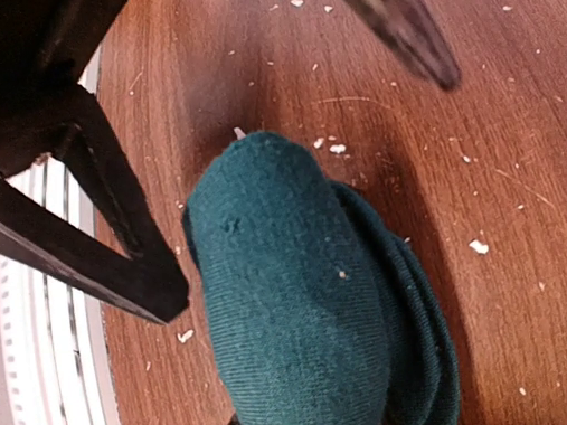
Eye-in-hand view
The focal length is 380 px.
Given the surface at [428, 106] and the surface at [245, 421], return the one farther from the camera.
The surface at [428, 106].
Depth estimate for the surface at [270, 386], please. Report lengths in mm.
About 61 mm.
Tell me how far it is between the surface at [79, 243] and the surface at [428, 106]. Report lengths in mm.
About 95 mm.
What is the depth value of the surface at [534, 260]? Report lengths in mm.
About 79 mm.
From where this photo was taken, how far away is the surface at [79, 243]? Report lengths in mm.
About 72 mm.
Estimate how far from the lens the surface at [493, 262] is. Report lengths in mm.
About 85 mm.
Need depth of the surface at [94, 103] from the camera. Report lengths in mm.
About 106 mm.
